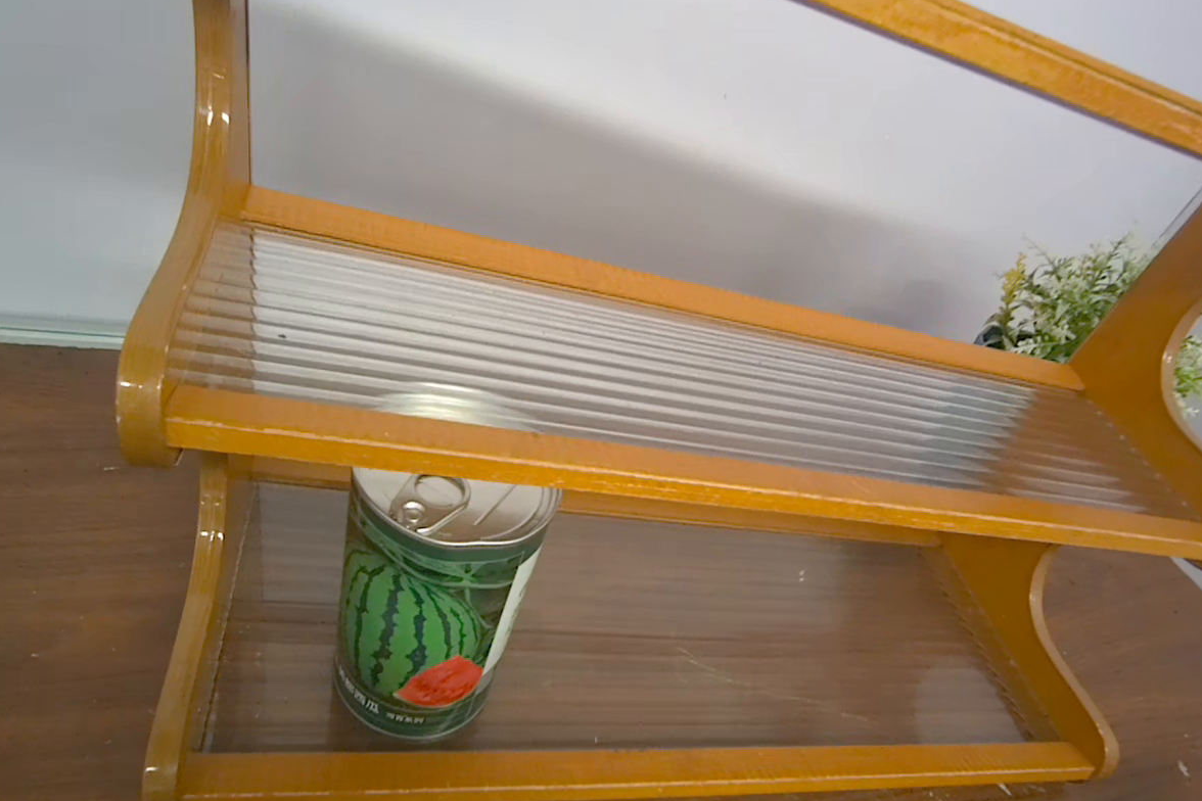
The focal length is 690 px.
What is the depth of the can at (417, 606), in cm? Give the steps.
Real span ≈ 6.6 cm
Edge pixels: (339, 599), (517, 616)
Span in the image = √((517 - 339)² + (616 - 599)²) = 179 px
Distance = focal length · real span / span in the image = 690 · 6.6 / 179 = 25.4 cm
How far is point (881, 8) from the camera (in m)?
0.18
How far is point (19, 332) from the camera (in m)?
0.42
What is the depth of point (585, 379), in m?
0.27
